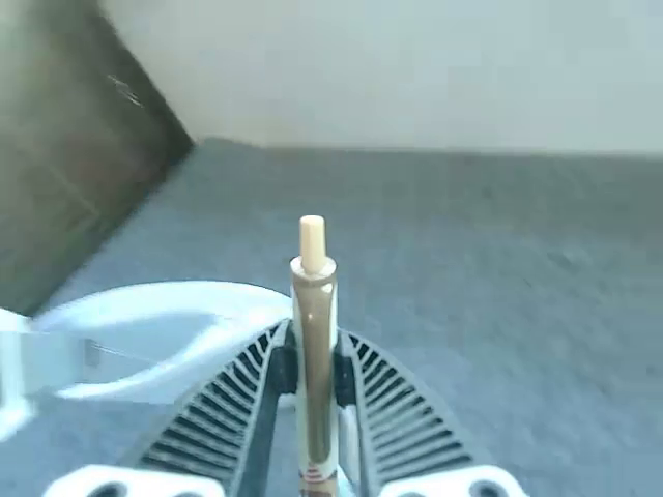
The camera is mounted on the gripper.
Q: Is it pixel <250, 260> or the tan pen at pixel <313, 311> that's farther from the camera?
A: pixel <250, 260>
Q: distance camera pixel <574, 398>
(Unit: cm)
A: 31.2 cm
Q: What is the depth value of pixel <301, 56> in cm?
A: 52.4 cm
